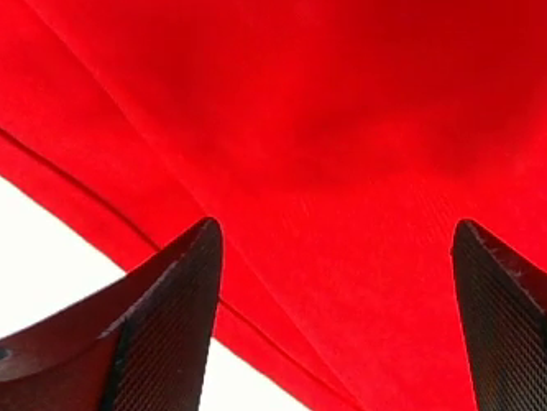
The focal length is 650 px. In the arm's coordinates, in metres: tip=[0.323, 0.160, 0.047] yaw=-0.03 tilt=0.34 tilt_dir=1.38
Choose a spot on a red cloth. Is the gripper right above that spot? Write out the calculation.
Red cloth: pixel (339, 9)
Spot straight below the gripper: (330, 175)
Offset right in the image ≈ 0.003 m
Offset up in the image ≈ 0.047 m
Image right, in the arm's axes = (cos(yaw), sin(yaw)) = (cos(-0.03), sin(-0.03)) = (1.000, -0.030)
Image up, in the arm's axes = (-sin(yaw), cos(yaw)) = (0.030, 1.000)
Move = offset right * image right + offset up * image up = 0.003 * (1.000, -0.030) + 0.047 * (0.030, 1.000) = (0.004, 0.047) m
New position = tip + move = (0.323, 0.160) + (0.004, 0.047) = (0.327, 0.207) m
Length of the move = sqrt(0.004^2 + 0.047^2) = 0.047 m
Lined up (within 0.02 m)? 0.047 >= 0.02, so no
